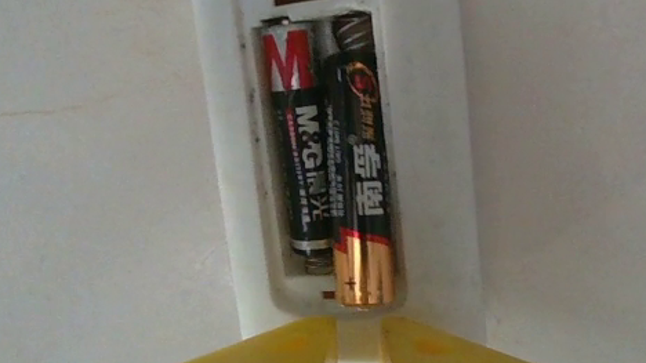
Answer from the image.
The distance between the lens and the battery near (291, 65) is 94 mm.
The left/right displacement of the battery near (291, 65) relative to the tool tip is 12 mm to the left.
